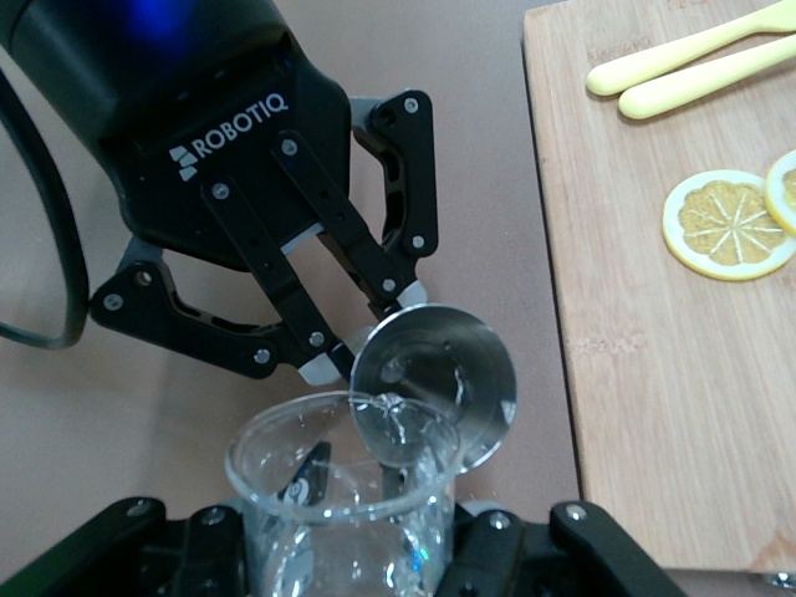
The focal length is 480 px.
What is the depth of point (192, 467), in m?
0.275
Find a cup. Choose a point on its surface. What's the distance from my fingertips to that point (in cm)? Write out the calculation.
Where the fingertips would meet: pixel (369, 475), depth ~ 16.4 cm
Cup: pixel (350, 509), depth ~ 10.6 cm
Ahead = object depth - fingertip depth = 10.6 - 16.4 = -5.8 cm
Right of the fingertips ~ -0.1 cm
Down from the fingertips ~ -1.3 cm
Total distance = sqrt(ahead**2 + right**2 + down**2) = sqrt((-5.8)**2 + (-0.1)**2 + (-1.3)**2) = 5.9 cm
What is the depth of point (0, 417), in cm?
32.8
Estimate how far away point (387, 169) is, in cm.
18.1
